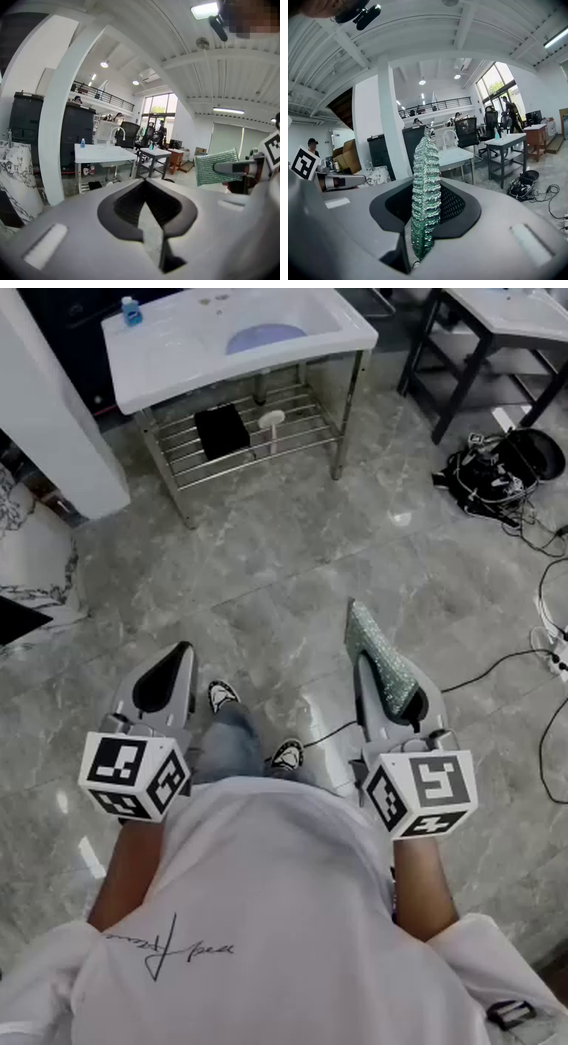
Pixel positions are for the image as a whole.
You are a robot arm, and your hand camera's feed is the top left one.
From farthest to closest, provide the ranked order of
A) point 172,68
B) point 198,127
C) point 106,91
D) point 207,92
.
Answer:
point 106,91
point 198,127
point 207,92
point 172,68

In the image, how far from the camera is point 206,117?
3837 mm

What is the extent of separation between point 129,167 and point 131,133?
79.2cm

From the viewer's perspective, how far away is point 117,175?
4.637 ft

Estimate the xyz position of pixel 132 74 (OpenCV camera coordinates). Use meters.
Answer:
(-0.599, -4.807, 5.020)

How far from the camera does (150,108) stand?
655.6 centimetres

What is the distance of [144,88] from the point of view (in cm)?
605.9

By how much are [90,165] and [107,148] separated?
1.415 ft

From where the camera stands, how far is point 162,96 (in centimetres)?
593.7

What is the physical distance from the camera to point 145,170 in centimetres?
204.9

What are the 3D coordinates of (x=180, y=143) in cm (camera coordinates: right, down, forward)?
(228.3, 20.3, 431.5)

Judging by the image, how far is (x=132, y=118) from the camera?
7.299 m

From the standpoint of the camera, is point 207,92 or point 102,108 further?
point 102,108

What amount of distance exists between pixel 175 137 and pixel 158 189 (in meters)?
5.358

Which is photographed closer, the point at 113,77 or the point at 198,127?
the point at 198,127

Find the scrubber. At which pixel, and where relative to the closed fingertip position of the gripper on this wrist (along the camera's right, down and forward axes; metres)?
(205,170), offset (0.171, 0.033, 0.074)

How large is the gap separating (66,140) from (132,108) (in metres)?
7.240

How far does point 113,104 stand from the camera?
6240 mm
